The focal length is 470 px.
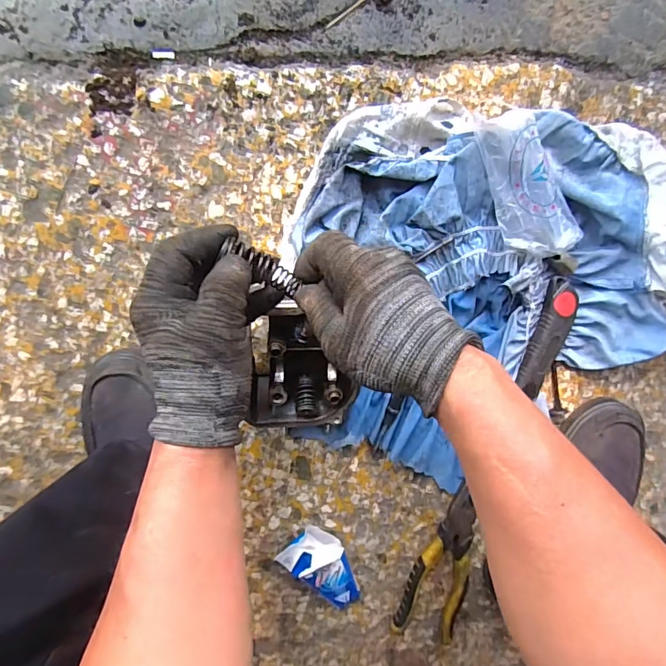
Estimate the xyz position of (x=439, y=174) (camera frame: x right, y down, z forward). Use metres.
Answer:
(0.106, -0.157, 0.445)

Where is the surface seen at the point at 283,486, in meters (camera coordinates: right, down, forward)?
(-0.053, 0.167, 0.532)

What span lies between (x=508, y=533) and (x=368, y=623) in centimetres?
39.9

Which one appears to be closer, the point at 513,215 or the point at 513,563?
the point at 513,563

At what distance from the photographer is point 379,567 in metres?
0.56

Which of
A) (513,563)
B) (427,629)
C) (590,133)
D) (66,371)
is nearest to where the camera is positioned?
(513,563)

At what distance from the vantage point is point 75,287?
480 mm

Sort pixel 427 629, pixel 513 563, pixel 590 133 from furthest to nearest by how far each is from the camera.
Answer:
pixel 427 629, pixel 590 133, pixel 513 563

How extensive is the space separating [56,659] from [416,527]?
1.203 feet

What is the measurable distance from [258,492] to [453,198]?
37.6 cm

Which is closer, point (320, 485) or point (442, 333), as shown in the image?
point (442, 333)

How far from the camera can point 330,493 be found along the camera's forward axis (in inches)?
21.14

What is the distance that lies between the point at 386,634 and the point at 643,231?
1.749ft

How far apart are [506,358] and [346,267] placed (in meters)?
0.28

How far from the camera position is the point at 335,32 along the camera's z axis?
446 millimetres

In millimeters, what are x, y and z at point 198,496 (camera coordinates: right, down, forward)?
(-75, 91, 273)

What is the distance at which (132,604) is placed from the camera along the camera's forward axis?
0.818 ft

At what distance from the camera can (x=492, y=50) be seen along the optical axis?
0.45 metres

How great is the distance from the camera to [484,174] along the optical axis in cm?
44.1

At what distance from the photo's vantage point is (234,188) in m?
0.47

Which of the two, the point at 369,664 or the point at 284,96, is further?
the point at 369,664

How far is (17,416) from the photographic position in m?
0.50

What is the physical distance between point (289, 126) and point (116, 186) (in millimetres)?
182
